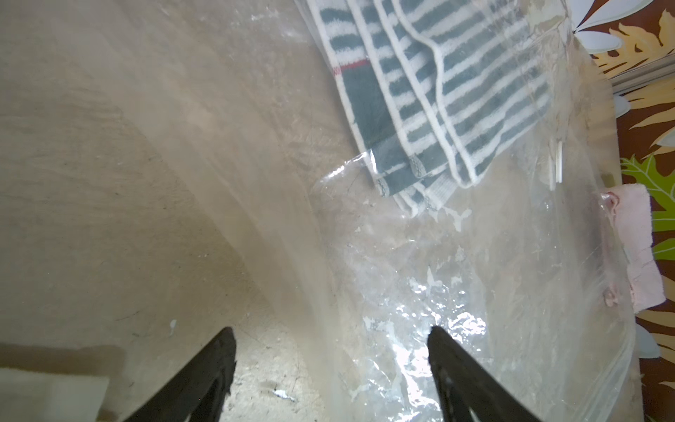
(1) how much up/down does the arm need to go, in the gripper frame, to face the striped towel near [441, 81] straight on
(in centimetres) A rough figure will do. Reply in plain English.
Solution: Offset is 9 cm up.
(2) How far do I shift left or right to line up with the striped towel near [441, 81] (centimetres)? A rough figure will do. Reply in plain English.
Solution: 8 cm to the right.
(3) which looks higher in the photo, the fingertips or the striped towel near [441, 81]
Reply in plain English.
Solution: In the photo, the striped towel near [441, 81] appears higher than the fingertips.
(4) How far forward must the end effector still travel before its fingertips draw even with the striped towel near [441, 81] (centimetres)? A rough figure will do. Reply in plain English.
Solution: About 13 cm.
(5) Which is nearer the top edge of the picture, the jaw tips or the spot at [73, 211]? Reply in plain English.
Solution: The spot at [73, 211] is closer to the top edge than the jaw tips.
